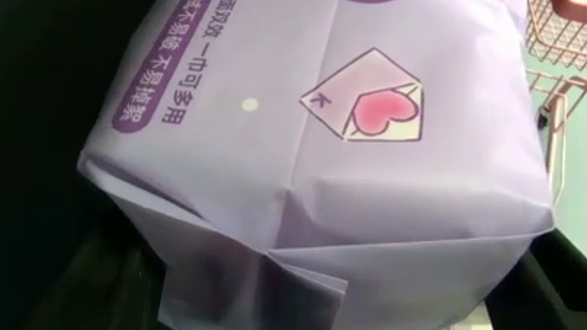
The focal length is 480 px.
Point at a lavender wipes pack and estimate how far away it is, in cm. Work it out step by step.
Pixel: (313, 154)
Opposite edges: (88, 177), (535, 131)
Span in pixels = sqrt((535 - 88)**2 + (177 - 131)**2) = 449 px
True span ~ 8.2 cm
Distance = focal length * true span / span in pixels = 480 * 8.2 / 449 = 8.8 cm
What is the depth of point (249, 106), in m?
0.089
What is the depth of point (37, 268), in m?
0.177
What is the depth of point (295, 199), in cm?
7.8
